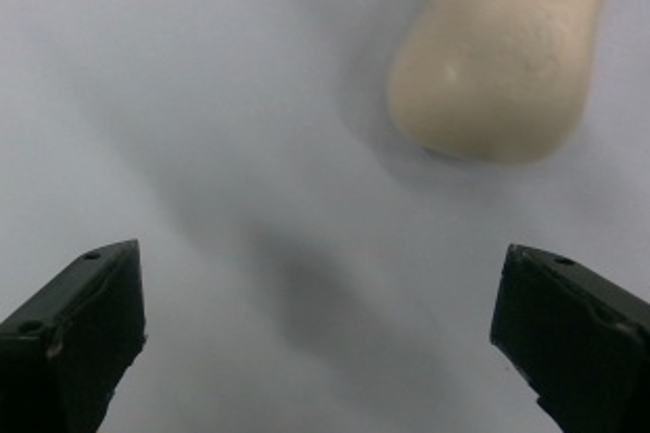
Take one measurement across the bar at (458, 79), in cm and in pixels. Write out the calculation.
True size ~ 4.8 cm
Opposite edges: (387, 79), (588, 79)
Apparent size = 588 - 387 = 201 px
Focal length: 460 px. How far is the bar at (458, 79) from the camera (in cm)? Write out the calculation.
Distance = focal length * true size / apparent size = 460 * 4.8 / 201 = 11.0 cm
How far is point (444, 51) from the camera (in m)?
0.108
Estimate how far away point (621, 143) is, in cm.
14.2
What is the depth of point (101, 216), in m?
0.142
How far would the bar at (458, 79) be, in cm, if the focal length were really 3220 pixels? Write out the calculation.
Distance = focal length * true size / apparent size = 3220 * 4.8 / 201 = 76.9 cm
